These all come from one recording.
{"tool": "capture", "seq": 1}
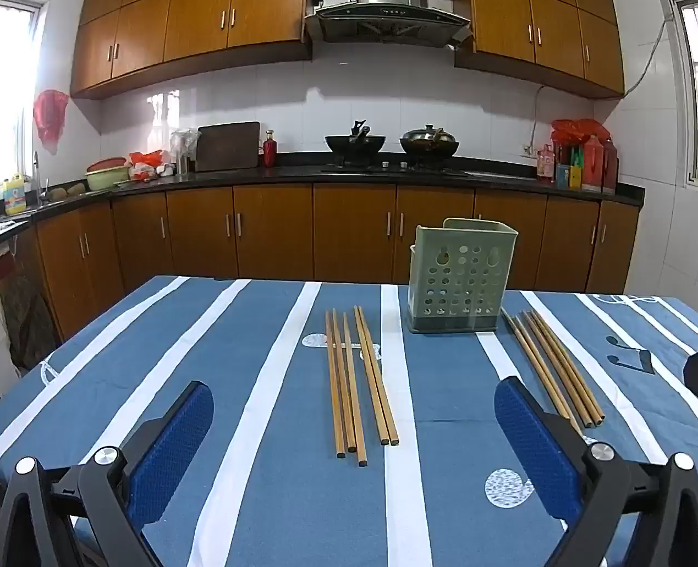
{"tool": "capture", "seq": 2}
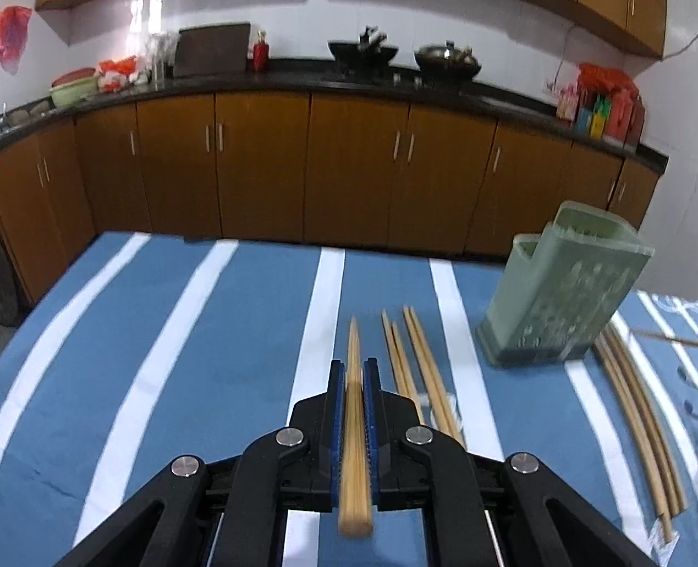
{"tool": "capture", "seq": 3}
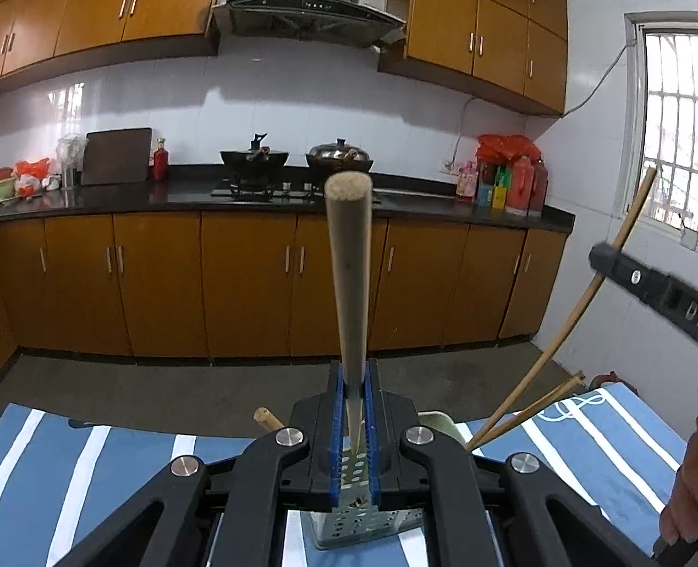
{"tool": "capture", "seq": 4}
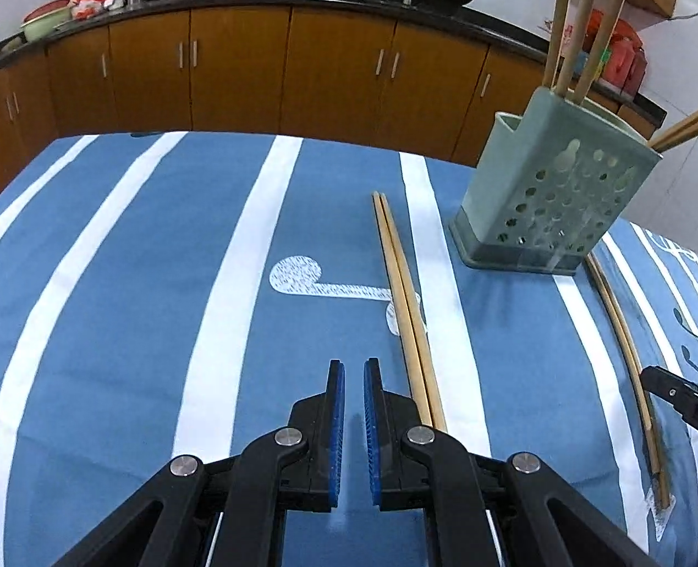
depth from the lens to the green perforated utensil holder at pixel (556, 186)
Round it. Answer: 0.2m
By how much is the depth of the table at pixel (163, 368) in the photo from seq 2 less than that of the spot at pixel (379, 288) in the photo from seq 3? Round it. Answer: 1.3m
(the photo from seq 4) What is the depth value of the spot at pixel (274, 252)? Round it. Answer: 0.2m
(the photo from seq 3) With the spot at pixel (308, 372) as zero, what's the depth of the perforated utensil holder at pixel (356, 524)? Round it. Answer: -1.3m
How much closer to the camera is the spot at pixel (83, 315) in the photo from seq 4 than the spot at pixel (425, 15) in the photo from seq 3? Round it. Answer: 1.1m
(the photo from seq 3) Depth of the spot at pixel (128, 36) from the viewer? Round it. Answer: 0.9m
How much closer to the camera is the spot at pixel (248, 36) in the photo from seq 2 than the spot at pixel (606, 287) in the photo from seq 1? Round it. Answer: 0.3m
